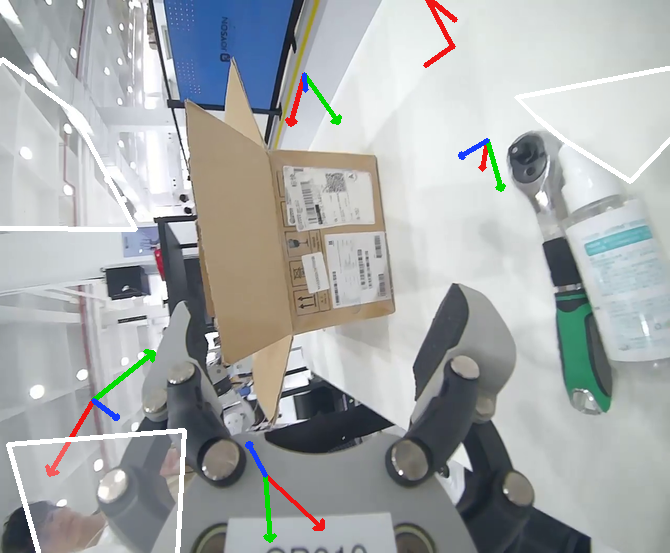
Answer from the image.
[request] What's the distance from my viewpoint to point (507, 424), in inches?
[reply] about 9.6 inches
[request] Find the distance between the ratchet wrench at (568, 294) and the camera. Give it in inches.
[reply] about 6.6 inches
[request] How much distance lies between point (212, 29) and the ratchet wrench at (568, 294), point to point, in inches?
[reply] about 108.8 inches
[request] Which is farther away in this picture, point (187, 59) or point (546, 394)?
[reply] point (187, 59)
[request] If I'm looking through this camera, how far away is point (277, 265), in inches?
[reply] about 12.6 inches
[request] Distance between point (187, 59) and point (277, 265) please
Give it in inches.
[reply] about 107.4 inches
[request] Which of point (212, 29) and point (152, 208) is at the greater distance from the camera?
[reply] point (152, 208)
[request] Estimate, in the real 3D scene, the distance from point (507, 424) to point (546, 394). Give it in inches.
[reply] about 2.4 inches
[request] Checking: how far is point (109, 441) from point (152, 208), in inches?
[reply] about 165.0 inches
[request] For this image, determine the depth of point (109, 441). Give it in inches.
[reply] about 160.6 inches
